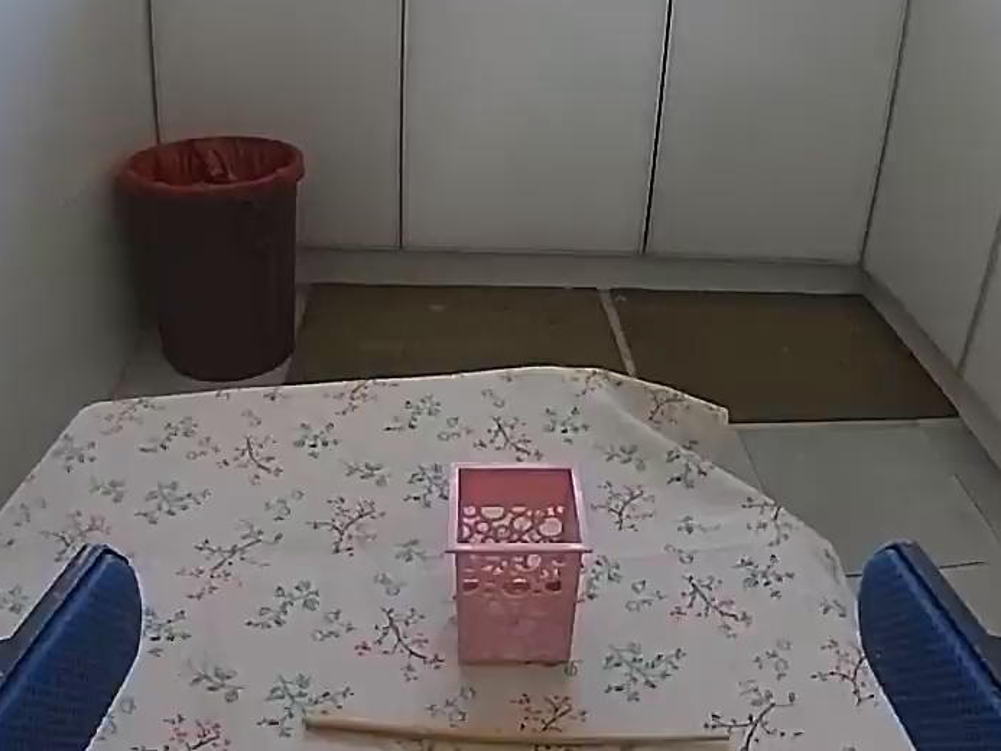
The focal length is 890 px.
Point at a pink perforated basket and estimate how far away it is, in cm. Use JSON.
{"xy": [507, 605], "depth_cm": 48.5}
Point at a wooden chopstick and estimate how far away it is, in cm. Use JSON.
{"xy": [315, 724], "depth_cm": 45.5}
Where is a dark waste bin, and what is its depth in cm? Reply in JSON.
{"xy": [211, 208], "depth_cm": 110.1}
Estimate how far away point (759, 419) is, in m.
1.22
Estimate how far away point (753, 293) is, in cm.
155.3
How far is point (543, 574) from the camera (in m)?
0.47
